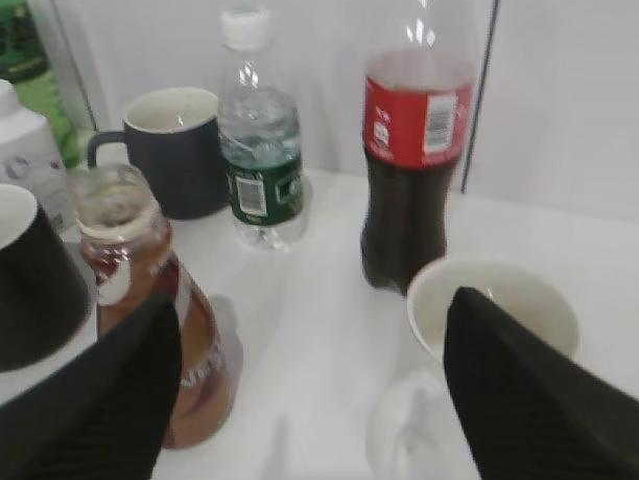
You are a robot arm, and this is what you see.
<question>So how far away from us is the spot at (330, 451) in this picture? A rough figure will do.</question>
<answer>The camera is 27 centimetres from the spot at (330, 451).</answer>
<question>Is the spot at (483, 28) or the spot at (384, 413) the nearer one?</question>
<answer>The spot at (384, 413) is nearer.</answer>
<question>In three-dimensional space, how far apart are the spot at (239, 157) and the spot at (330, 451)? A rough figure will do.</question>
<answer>Close to 19 centimetres.</answer>
